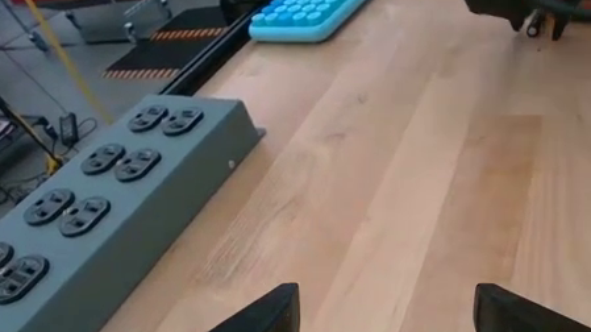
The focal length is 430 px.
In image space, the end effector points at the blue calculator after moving up.
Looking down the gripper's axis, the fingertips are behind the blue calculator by 42.3 cm.
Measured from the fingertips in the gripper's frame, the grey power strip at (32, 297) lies 19.2 cm left, 6.1 cm down and 11.2 cm forward.
